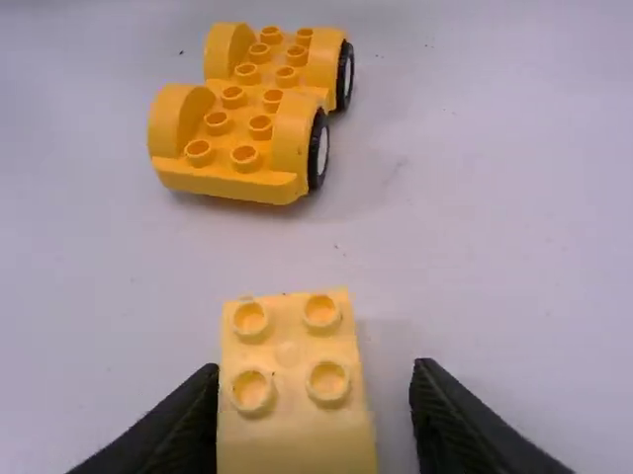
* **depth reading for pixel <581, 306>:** 0.113 m
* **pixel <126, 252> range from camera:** 0.134 m
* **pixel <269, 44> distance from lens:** 0.170 m
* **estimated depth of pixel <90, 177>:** 0.158 m
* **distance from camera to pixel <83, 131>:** 0.176 m
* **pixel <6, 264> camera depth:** 0.134 m
